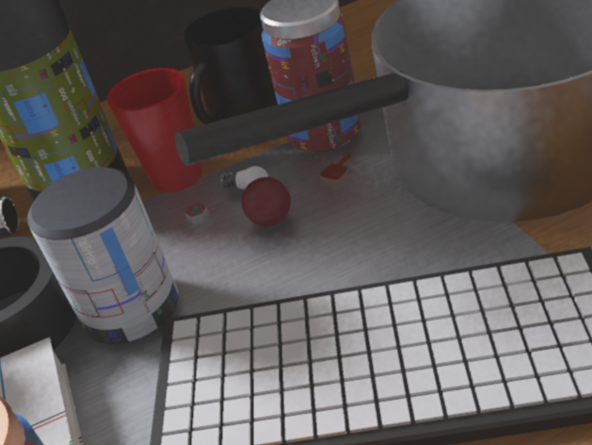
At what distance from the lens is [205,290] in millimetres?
591

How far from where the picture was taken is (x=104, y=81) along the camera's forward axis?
102.9 centimetres

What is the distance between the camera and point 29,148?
63.6 cm

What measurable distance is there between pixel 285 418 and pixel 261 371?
0.134 ft

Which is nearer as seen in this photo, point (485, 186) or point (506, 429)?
point (506, 429)

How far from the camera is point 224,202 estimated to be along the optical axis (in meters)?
0.67

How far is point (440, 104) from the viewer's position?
1.766 feet

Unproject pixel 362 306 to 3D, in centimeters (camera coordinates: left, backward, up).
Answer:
(-4.5, -52.9, -5.7)

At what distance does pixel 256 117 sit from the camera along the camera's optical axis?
19.97 inches

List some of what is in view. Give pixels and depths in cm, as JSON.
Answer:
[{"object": "keyboard", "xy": [390, 361], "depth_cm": 48.5}, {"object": "can", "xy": [104, 254], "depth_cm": 50.9}, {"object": "cup", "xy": [156, 124], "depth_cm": 64.4}, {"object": "ball", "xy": [265, 201], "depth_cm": 60.8}]

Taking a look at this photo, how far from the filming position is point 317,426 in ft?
1.50

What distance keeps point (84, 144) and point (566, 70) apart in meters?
0.42

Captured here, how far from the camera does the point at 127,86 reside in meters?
0.68

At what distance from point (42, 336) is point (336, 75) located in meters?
0.31

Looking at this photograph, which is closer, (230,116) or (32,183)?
(32,183)

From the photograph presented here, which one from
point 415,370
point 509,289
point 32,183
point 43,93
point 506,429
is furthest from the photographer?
point 32,183

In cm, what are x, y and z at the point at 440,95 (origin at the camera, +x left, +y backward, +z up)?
(-9.9, -53.3, 8.6)

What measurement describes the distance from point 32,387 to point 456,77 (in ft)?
1.47
